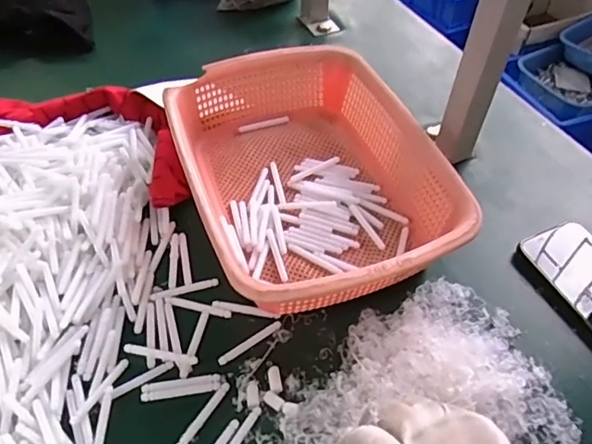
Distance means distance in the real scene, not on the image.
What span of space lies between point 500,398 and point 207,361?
221mm

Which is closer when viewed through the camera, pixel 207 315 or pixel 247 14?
pixel 207 315

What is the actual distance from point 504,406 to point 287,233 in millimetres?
229

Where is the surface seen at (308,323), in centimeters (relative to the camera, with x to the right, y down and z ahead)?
(1.1, 8.5, 44.0)

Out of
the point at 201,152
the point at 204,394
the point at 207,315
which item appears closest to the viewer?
the point at 204,394

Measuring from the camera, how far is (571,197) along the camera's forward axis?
0.541 meters

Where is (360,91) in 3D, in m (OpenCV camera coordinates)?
(0.068, -0.137, 0.556)

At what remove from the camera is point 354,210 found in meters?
0.511

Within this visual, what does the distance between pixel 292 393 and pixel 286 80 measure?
336mm

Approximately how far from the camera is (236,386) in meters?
0.403

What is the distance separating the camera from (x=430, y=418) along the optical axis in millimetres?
293

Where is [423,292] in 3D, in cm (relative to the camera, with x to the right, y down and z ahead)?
(10.9, 6.1, 45.3)

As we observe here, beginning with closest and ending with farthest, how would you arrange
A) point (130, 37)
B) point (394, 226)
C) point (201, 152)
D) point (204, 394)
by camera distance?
point (204, 394)
point (394, 226)
point (201, 152)
point (130, 37)

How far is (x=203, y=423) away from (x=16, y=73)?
559 millimetres

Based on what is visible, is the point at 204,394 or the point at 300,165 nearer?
the point at 204,394

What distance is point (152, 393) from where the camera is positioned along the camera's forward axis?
1.302ft

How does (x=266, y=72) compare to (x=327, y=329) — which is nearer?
(x=327, y=329)

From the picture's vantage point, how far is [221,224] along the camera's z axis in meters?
0.494

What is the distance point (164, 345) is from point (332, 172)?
0.789ft

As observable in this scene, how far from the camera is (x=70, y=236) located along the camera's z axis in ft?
1.536

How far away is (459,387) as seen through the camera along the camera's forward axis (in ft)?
1.222

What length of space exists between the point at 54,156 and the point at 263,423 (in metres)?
0.329

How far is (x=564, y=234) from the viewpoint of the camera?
1.591 feet
